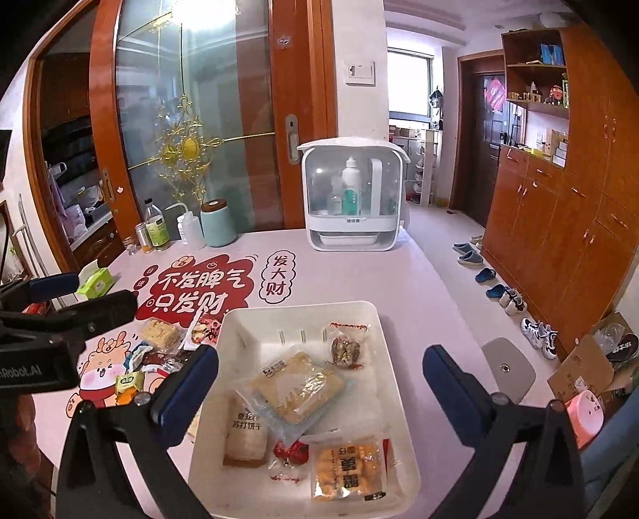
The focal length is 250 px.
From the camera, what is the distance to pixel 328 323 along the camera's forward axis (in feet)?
1.301

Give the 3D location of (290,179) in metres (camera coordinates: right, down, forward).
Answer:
(-0.095, -0.302, 0.727)

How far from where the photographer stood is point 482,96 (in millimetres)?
1791

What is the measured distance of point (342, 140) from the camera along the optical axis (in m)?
0.527

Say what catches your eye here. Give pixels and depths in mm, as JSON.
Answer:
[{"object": "white tray", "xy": [303, 315], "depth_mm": 387}]

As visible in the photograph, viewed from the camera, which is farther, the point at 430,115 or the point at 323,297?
the point at 430,115

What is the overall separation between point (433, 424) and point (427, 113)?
360.4 cm

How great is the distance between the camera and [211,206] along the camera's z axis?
0.678 meters

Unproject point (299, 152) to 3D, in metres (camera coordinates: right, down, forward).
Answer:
(-0.062, -0.371, 0.673)

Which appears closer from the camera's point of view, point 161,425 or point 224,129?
point 161,425

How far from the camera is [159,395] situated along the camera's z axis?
2.62 inches

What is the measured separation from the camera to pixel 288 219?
0.810 meters

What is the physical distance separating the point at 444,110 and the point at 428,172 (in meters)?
0.905

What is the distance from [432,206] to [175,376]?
339.8 cm

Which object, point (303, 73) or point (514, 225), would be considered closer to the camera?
point (303, 73)

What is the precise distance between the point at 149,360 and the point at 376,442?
0.419 meters

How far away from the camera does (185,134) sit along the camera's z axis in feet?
2.023

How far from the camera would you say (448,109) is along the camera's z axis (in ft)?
7.303
